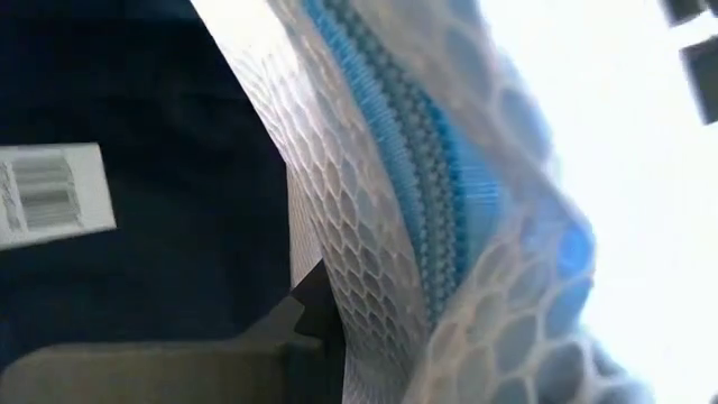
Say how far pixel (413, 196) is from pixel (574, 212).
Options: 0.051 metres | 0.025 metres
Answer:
0.025 metres
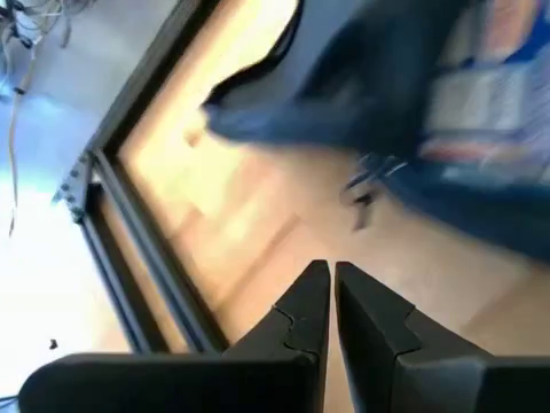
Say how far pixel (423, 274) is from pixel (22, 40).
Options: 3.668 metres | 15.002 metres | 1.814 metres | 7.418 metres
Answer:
3.668 metres
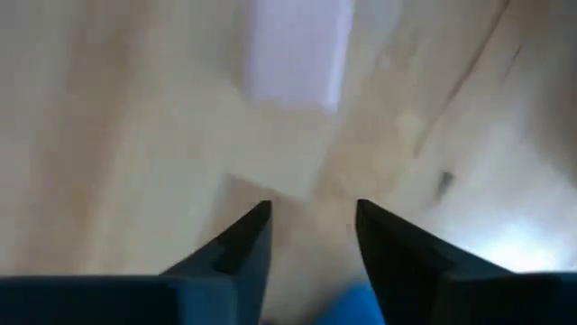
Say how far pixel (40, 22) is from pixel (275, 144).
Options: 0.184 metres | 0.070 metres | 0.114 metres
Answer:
0.114 metres
